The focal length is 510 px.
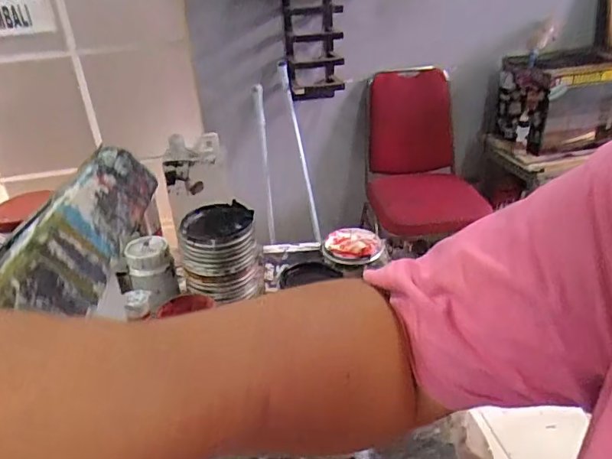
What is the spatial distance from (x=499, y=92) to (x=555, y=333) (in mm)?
2262

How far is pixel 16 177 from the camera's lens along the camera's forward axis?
2068mm

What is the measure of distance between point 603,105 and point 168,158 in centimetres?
192.9

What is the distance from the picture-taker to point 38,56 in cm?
174.1

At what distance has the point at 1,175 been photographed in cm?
208.7

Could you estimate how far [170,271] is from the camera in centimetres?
72.4

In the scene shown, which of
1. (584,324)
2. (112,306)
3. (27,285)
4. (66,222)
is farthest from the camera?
(112,306)

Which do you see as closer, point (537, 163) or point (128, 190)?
point (128, 190)

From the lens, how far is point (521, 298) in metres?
0.262

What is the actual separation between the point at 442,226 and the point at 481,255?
5.573 ft

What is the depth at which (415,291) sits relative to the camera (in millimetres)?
293

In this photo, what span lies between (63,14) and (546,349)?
6.845 ft

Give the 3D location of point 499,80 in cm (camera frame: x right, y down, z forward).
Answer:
(87.7, -67.3, 230.7)

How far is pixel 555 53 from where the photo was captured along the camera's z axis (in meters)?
2.388

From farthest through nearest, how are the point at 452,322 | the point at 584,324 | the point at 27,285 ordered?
the point at 452,322 > the point at 584,324 > the point at 27,285

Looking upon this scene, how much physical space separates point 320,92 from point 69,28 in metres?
0.968

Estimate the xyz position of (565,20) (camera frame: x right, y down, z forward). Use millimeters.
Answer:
(1174, -945, 2304)

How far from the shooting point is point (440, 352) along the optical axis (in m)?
0.278

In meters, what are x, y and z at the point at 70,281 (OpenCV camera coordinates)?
(-0.096, 0.021, 0.208)

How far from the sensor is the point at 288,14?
1.556 meters

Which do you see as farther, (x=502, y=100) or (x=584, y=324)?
(x=502, y=100)

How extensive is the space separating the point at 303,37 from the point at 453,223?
34.31 inches

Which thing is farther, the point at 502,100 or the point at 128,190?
the point at 502,100
